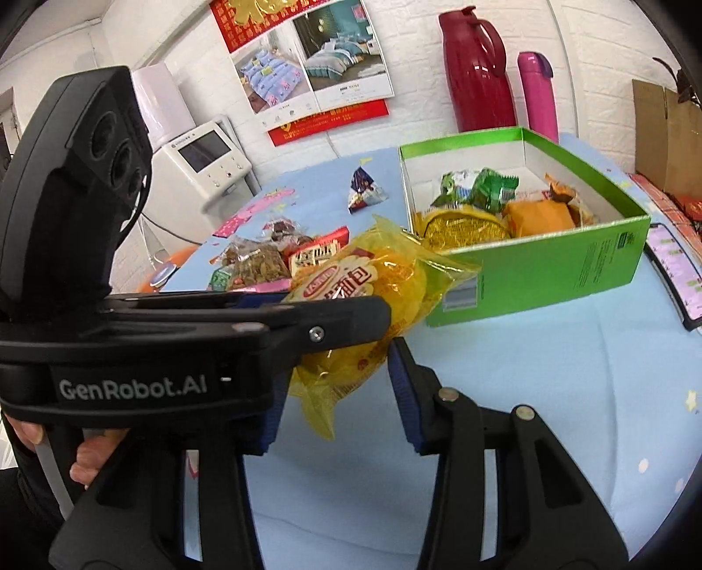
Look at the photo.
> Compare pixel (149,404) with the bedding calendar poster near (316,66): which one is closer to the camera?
Looks like pixel (149,404).
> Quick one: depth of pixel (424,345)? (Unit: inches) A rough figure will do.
Maybe 7 inches.
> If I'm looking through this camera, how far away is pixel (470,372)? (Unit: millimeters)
Maybe 158 millimeters.
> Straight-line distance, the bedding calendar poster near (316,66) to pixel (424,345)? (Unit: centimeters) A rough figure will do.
Straight line: 66 centimeters.
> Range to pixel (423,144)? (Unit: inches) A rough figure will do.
The camera is 14 inches from pixel (423,144).
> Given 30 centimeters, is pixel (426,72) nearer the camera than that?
No.
